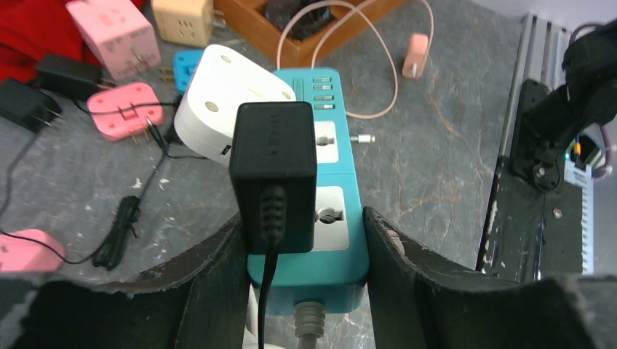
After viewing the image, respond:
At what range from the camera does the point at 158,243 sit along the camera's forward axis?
0.947 feet

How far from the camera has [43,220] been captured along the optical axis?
28.0 centimetres

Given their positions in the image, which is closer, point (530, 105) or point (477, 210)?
point (477, 210)

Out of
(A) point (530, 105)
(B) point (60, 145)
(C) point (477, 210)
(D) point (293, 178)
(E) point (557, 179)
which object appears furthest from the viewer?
(A) point (530, 105)

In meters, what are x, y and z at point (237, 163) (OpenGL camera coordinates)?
(-0.022, 0.003, -0.090)

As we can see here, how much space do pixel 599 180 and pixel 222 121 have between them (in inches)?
20.91

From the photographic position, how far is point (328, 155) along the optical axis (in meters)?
0.158

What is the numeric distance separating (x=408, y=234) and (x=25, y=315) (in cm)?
33.8

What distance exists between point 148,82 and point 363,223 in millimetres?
347

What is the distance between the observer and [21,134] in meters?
0.314

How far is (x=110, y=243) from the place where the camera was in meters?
0.268

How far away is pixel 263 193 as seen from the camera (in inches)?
3.64

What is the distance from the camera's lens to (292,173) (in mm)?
89

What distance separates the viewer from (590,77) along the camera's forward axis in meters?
0.336

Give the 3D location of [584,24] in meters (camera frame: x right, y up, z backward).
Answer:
(0.508, 0.283, -0.585)

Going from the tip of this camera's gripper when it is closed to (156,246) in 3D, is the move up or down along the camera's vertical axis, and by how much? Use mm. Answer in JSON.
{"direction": "down", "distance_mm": 46}

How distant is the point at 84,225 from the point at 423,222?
339 mm

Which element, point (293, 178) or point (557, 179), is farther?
point (557, 179)

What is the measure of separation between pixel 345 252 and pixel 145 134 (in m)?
0.297

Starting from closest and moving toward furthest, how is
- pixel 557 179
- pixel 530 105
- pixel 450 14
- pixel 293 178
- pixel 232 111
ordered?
pixel 293 178 → pixel 232 111 → pixel 557 179 → pixel 530 105 → pixel 450 14

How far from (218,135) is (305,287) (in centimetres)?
6.6

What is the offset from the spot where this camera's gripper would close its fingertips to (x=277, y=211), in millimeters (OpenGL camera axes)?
(-9, 7, 53)

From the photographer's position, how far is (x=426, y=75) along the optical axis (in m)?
0.467

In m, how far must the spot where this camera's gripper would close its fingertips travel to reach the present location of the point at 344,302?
0.042

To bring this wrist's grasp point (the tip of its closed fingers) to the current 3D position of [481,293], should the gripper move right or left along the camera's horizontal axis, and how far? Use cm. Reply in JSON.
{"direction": "right", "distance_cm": 2.6}

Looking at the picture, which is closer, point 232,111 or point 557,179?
point 232,111

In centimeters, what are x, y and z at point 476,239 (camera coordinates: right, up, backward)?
(18.4, -7.2, -35.2)
